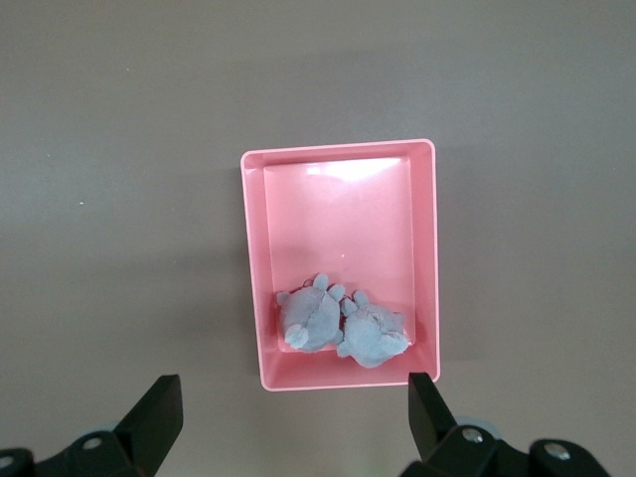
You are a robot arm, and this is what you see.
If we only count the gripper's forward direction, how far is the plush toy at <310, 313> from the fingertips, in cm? That'd be 36.8 centimetres.
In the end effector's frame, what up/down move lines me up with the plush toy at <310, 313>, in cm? It's 8.6 centimetres down.
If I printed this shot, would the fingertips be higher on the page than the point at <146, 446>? Yes.
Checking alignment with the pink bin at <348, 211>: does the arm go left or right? It's right for the pink bin at <348, 211>.
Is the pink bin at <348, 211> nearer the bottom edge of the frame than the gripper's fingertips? No.
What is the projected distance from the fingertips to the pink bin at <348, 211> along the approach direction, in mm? 427 millimetres ahead.
